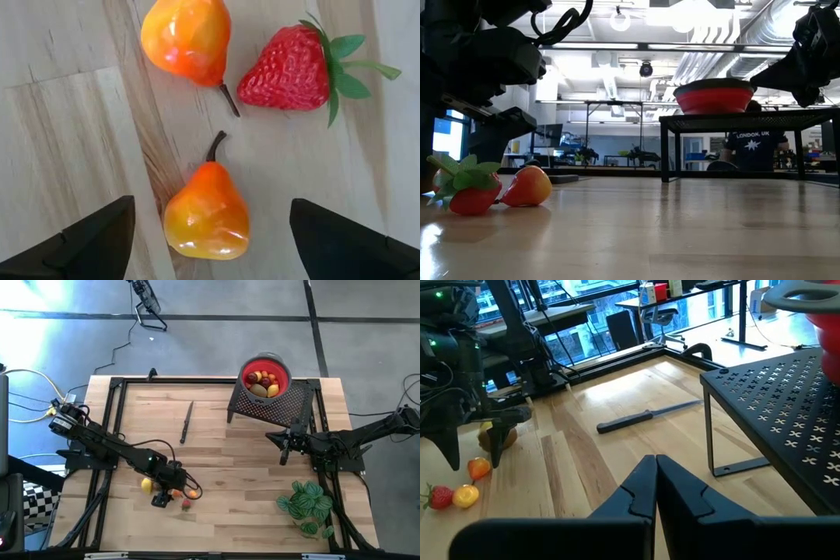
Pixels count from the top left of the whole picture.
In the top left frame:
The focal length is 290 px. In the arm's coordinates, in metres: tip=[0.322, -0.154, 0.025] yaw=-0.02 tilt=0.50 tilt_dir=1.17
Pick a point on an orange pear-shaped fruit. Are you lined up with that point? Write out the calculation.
Orange pear-shaped fruit: pixel (206, 212)
Spot straight below the gripper: (215, 215)
Offset right in the image ~ -0.007 m
Offset up in the image ~ 0.002 m
Image right, in the arm's axes = (cos(yaw), sin(yaw)) = (cos(-0.02), sin(-0.02)) = (1.000, -0.020)
Image up, in the arm's axes = (-sin(yaw), cos(yaw)) = (0.020, 1.000)
Move = offset right * image right + offset up * image up = -0.007 * (1.000, -0.020) + 0.002 * (0.020, 1.000) = (-0.007, 0.002) m
Target = tip + move = (0.322, -0.154) + (-0.007, 0.002) = (0.315, -0.152) m
Distance to move = sqrt((-0.007)**2 + 0.002**2) = 0.007 m
Lined up (within 0.02 m)? 0.007 < 0.02, so yes
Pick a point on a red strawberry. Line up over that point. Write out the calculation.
Red strawberry: pixel (290, 72)
Spot straight below the gripper: (215, 215)
Offset right in the image ~ 0.023 m
Offset up in the image ~ 0.050 m
Image right, in the arm's axes = (cos(yaw), sin(yaw)) = (cos(-0.02), sin(-0.02)) = (1.000, -0.020)
Image up, in the arm's axes = (-sin(yaw), cos(yaw)) = (0.020, 1.000)
Move = offset right * image right + offset up * image up = 0.023 * (1.000, -0.020) + 0.050 * (0.020, 1.000) = (0.024, 0.050) m
Target = tip + move = (0.322, -0.154) + (0.024, 0.050) = (0.346, -0.104) m
Distance to move = sqrt(0.024**2 + 0.050**2) = 0.055 m
Already lined up (within 0.02 m)? 0.055 >= 0.02, so no
